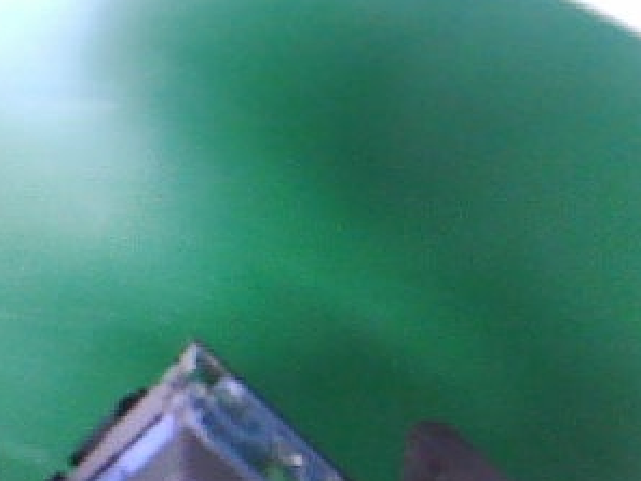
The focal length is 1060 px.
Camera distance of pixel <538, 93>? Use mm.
approximately 175 mm
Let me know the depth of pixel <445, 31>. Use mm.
approximately 172 mm
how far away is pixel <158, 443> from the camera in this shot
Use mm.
approximately 109 mm
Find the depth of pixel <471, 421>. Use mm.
approximately 187 mm
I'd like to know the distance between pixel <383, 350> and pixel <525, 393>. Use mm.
approximately 25 mm
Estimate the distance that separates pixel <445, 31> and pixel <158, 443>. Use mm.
approximately 90 mm
